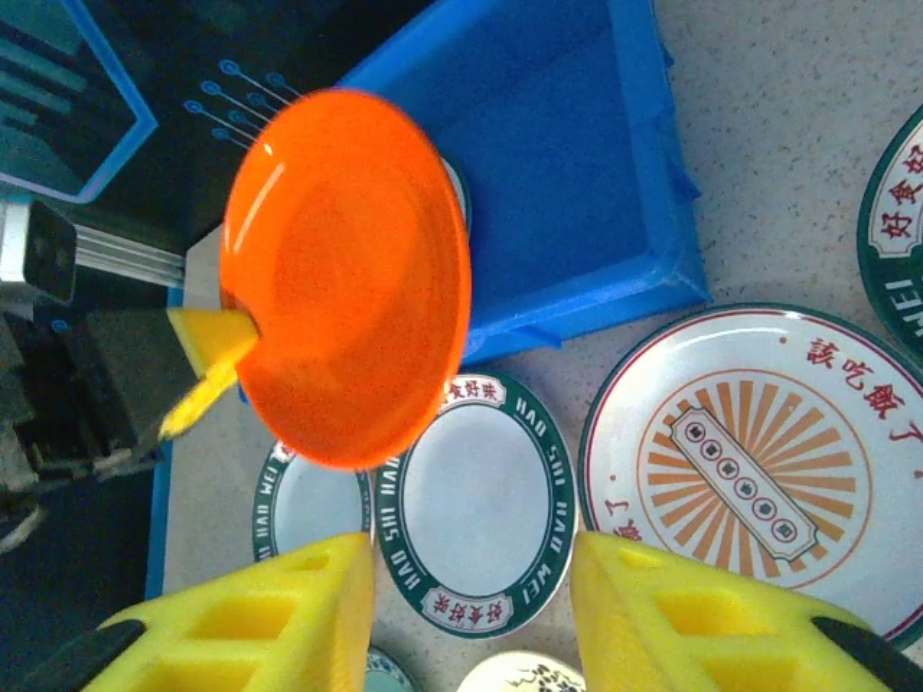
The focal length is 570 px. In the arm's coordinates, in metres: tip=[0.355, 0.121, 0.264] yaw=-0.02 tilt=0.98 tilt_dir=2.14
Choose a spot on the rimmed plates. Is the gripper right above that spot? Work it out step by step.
Rimmed plates: pixel (476, 498)
Going straight down, the gripper lands at: (796, 534)
Gap right in the image ≈ -0.199 m
Gap up in the image ≈ 0.026 m
Image right, in the arm's axes = (cos(yaw), sin(yaw)) = (cos(-0.02), sin(-0.02)) = (1.000, -0.020)
Image up, in the arm's axes = (-sin(yaw), cos(yaw)) = (0.020, 1.000)
Move = gap right × image right + gap up × image up = -0.199 × (1.000, -0.020) + 0.026 × (0.020, 1.000) = (-0.198, 0.030) m
Goal = tip + move = (0.355, 0.121) + (-0.198, 0.030) = (0.157, 0.151) m
Distance to move = √((-0.198)² + 0.030²) = 0.200 m
Lined up (within 0.02 m)? 0.200 ≥ 0.02, so no
